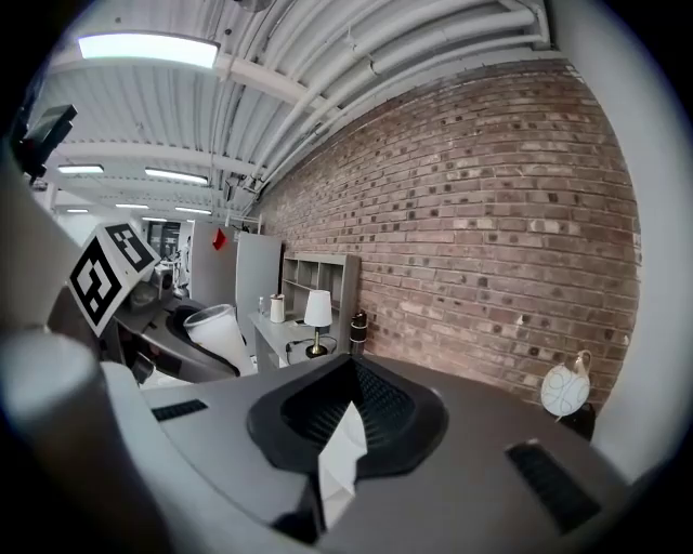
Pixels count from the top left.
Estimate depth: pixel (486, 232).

It's roughly 538 millimetres from the lens.

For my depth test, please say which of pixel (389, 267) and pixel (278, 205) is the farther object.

I think pixel (278, 205).

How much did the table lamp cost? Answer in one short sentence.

I can't tell the lamp's price from the photo.

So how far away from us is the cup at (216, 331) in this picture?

The depth is 122 millimetres.

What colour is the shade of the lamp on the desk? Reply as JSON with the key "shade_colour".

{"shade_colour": "white"}

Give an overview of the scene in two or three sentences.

A wide fisheye view shows an indoor workspace with a brick wall on the right and white pipes and beams across the ceiling. A desk with a shelf unit and a lamp stands in the middle distance, and a cube with black-and-white markers is on the left. Dark grey equipment with a black recessed part fills the foreground.

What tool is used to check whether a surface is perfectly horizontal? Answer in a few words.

A spirit level

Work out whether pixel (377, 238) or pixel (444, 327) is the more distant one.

I think pixel (377, 238).

